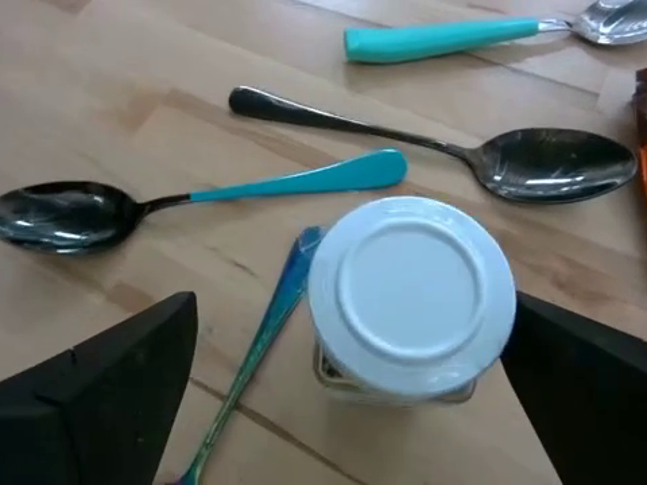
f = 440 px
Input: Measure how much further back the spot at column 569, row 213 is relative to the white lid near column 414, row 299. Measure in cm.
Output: 12.3 cm
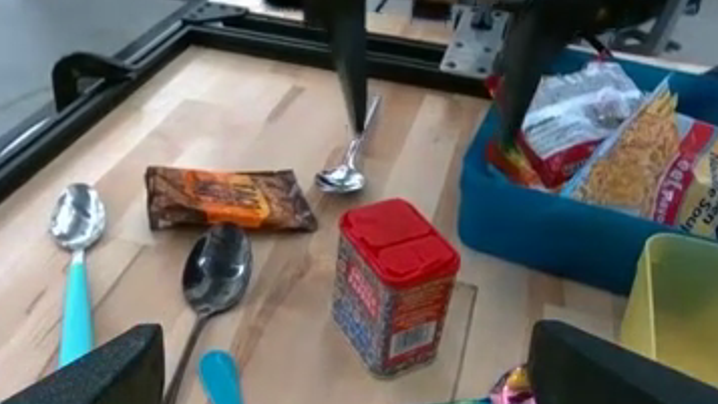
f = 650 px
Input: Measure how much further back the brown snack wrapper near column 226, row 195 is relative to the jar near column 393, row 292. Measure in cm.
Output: 14.6 cm
